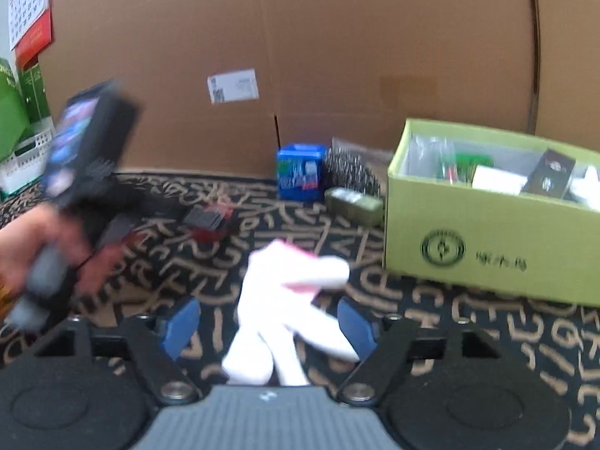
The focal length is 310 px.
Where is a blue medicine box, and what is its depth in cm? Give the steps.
Position in the image: (297, 161)
Edge pixels: (276, 170), (321, 173)
Size in the image = sqrt((321 - 276)**2 + (173 - 170)**2) = 45 px
Physical size ~ 5.5 cm
Depth = focal length * physical size / size in the image = 310 * 5.5 / 45 = 37.9 cm
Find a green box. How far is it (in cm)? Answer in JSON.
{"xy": [464, 217], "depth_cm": 19.8}
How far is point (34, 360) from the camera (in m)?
0.057
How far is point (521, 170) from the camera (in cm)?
25.5
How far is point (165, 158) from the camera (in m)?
0.515
